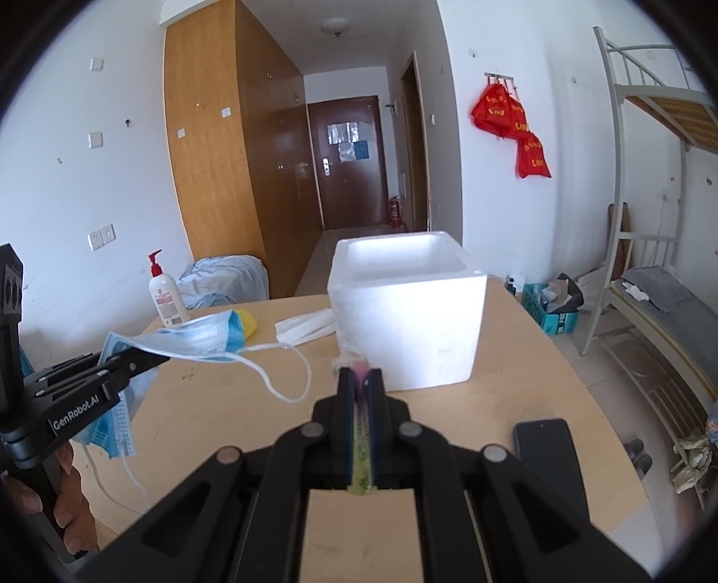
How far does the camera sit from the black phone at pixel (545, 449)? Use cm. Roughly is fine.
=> approximately 22 centimetres
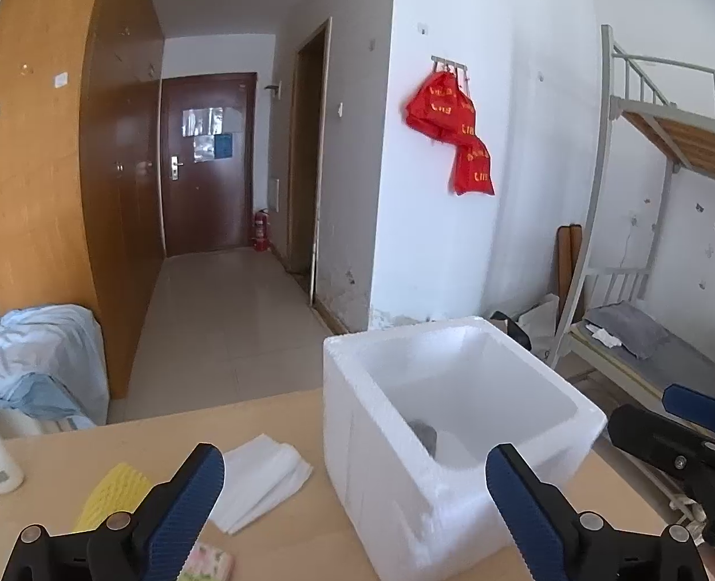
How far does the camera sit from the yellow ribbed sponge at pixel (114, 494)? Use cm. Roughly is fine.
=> approximately 22 centimetres
